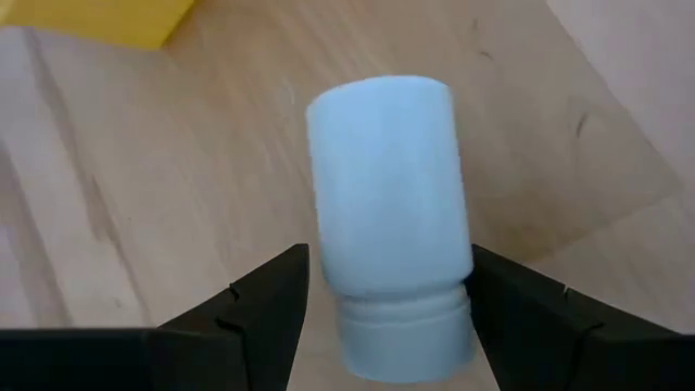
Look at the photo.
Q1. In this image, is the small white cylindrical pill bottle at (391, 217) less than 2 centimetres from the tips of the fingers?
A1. no

